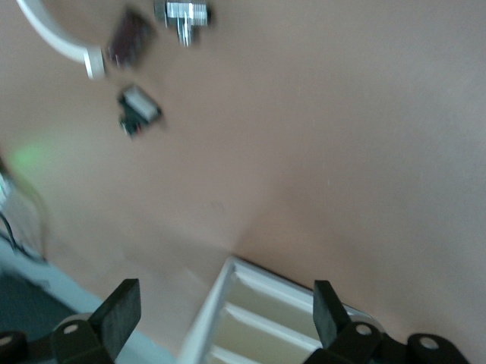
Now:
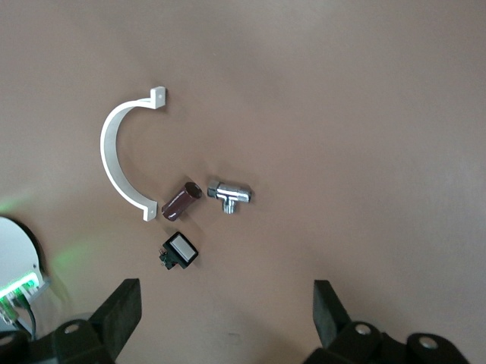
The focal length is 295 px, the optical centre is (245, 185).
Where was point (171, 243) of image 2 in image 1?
[126, 96]
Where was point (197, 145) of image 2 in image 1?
out of view
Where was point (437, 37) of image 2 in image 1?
out of view
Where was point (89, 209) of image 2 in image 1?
[26, 79]
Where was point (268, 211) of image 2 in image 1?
[234, 32]
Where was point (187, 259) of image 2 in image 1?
[148, 115]
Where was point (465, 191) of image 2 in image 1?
out of view
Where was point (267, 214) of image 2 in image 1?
[233, 37]
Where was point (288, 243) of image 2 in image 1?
[263, 73]
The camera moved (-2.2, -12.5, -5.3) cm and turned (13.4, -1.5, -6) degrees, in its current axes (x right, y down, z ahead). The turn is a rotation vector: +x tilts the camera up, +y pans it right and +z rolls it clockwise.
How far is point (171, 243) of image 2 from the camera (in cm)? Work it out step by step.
Match in image 1: (126, 96)
Lens distortion: small
Without the rotation = (126, 96) rotated by (-13.4, 1.5, 6) degrees = (146, 157)
Shift in y = 157 - 243 = -86 px
Pixels from centre = 157 - 185 = -28 px
Depth = (focal length * move down - pixels from centre * move ahead) / shift = (295 * (-12.5) - (-28) * (-5.3)) / (-86) = (-3687.5 - 148.4) / (-86) = -3835.9 / (-86) = 44.6 cm
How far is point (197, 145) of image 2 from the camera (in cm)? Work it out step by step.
Match in image 1: out of view, so can't triangulate
Depth by eye: about 40.6 cm
